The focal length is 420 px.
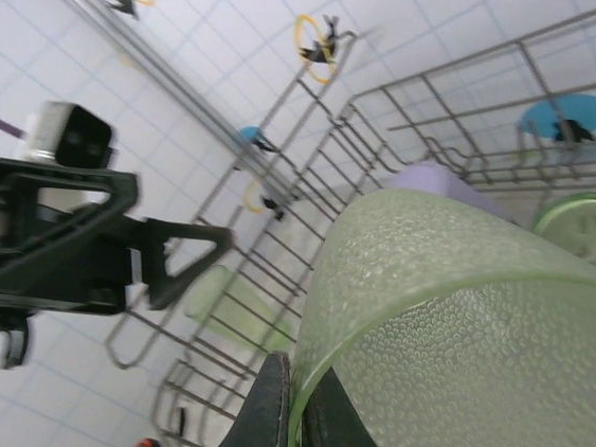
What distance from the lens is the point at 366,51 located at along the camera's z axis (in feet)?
1.73

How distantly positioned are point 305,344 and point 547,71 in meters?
0.47

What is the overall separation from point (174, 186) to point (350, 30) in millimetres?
456

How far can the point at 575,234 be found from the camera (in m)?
0.26

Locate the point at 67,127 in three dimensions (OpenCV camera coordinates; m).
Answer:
(-0.144, -0.060, 0.253)

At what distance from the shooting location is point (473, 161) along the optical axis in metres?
0.56

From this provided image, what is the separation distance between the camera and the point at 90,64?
72.1 cm

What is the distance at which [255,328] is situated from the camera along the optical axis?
0.57 m

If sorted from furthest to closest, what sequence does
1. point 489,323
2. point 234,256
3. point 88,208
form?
point 234,256
point 88,208
point 489,323

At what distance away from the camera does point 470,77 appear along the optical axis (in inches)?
19.07

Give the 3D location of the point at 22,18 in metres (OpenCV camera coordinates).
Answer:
(-0.453, -0.338, 0.662)

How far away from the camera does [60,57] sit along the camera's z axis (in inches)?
27.29

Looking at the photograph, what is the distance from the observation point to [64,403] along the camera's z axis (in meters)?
0.68

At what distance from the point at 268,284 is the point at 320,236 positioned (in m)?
0.13

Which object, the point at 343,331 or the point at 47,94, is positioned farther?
the point at 47,94

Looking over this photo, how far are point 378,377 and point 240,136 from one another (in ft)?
2.52

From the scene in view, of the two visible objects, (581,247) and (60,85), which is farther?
(60,85)

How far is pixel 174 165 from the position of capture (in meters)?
0.81

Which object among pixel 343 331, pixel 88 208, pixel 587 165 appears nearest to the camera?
pixel 343 331

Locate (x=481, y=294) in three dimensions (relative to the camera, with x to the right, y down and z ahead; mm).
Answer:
(62, 24, 142)

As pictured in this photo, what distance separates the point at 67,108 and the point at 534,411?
0.923 ft

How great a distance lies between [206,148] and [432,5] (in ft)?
1.74

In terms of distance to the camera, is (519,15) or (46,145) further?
(519,15)
